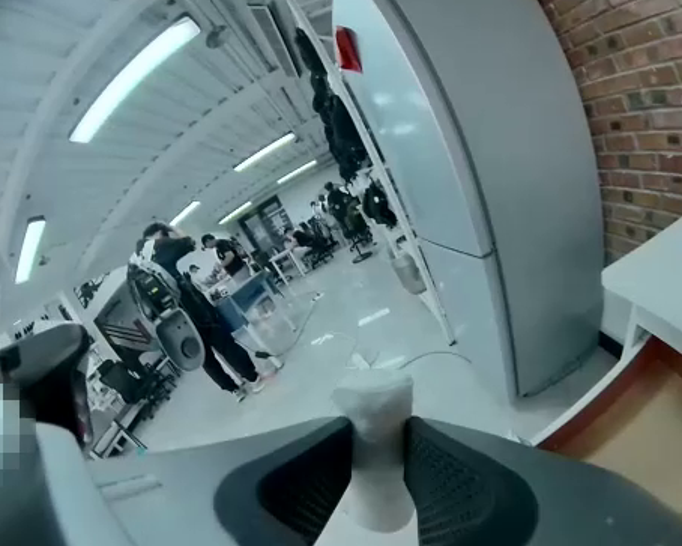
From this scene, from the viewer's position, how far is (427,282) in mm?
1091

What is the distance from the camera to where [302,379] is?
1.672m

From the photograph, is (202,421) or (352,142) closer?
(352,142)

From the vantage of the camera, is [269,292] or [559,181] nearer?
[559,181]

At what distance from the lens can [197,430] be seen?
73.03 inches

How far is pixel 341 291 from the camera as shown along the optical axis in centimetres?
308.9

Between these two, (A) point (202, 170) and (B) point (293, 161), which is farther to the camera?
(B) point (293, 161)

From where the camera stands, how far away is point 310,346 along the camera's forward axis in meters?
2.102

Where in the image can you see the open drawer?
[675,435]

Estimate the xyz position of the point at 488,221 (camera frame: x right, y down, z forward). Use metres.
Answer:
(0.347, -0.133, 0.477)

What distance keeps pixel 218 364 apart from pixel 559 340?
226.6 cm

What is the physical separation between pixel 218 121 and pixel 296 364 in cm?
319.3

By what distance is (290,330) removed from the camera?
2.769 meters

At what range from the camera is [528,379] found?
1.997ft

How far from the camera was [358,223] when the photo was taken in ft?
15.426

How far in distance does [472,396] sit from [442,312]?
459 millimetres

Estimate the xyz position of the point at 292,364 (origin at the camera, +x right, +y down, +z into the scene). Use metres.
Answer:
(-0.463, 0.818, 1.979)

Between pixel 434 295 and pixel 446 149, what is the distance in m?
0.805
